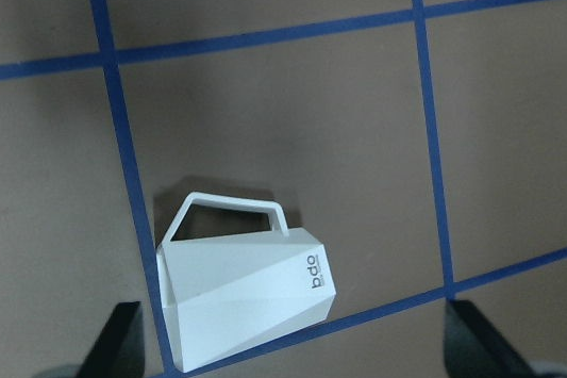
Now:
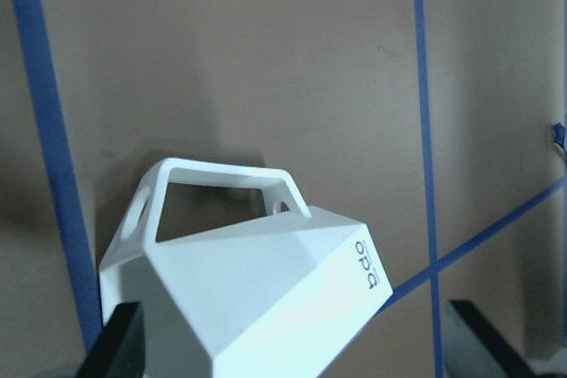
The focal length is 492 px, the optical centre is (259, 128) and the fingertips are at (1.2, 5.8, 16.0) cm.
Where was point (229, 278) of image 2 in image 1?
[204, 266]
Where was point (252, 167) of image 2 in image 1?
[252, 200]
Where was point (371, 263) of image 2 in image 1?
[320, 271]
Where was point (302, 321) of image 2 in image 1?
[248, 298]
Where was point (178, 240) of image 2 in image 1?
[185, 241]
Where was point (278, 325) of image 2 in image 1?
[227, 296]
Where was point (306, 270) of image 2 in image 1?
[257, 269]
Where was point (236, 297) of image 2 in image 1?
[204, 277]
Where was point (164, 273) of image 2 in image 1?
[167, 258]
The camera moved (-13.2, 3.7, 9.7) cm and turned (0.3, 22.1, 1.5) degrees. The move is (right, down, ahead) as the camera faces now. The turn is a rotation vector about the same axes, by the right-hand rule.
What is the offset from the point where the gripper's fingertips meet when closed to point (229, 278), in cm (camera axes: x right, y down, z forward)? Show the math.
Match in image 1: (204, 266)
Lens distortion: small
Corrected for the turn = (204, 266) rotated by (-0.3, -22.1, -1.5) degrees = (-4, 291)
Parallax in x = -4 - 229 = -233 px
Pixels from centre = -4 - 259 = -263 px
Depth = (focal length · move right - pixels from centre · move ahead) / parallax = (492 · (-13.2) - (-263) · 9.7) / (-233) = (-6494.4 - (-2551.1)) / (-233) = -3943.3 / (-233) = 16.9 cm
Right of the camera = (x - centre x) · depth / focal length = (229 - 259) · 16.9 / 492 = -1.0 cm
Down from the camera = (y - centre y) · depth / focal length = (278 - 128) · 16.9 / 492 = 5.2 cm
Offset = (right, down, depth) - fingertips = (-1.0, 5.2, 16.9) - (1.2, 5.8, 16.0) = (-2.2, -0.6, 0.9) cm
Between the fingers? maybe
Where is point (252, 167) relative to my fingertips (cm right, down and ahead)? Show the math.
Match in image 1: (252, 200)
Lens distortion: small
Corrected for the turn = (252, 200) rotated by (-0.3, -22.1, -1.5) degrees = (53, 212)
Parallax in x = 53 - 252 = -199 px
Pixels from centre = 53 - 259 = -206 px
Depth = (focal length · move right - pixels from centre · move ahead) / parallax = (492 · (-13.2) - (-206) · 9.7) / (-199) = (-6494.4 - (-1998.2)) / (-199) = -4496.2 / (-199) = 22.6 cm
Right of the camera = (x - centre x) · depth / focal length = (252 - 259) · 22.6 / 492 = -0.3 cm
Down from the camera = (y - centre y) · depth / focal length = (167 - 128) · 22.6 / 492 = 1.8 cm
Offset = (right, down, depth) - fingertips = (-0.3, 1.8, 22.6) - (1.2, 5.8, 16.0) = (-1.5, -4.0, 6.6) cm
Between the fingers? no
